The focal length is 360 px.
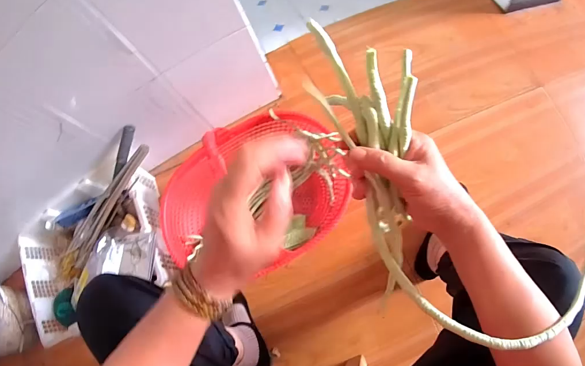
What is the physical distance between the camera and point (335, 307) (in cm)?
75.4

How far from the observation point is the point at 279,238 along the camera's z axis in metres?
0.280

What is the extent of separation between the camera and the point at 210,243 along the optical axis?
0.267 meters

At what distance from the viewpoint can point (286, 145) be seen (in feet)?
0.927

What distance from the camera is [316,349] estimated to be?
73.8 centimetres

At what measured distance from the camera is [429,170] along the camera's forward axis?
0.948 feet

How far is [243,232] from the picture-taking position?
26.3cm

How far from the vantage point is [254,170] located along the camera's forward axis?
0.258m

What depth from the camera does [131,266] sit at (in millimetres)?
683

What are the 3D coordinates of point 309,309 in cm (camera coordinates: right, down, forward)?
(3.7, 28.2, 76.0)
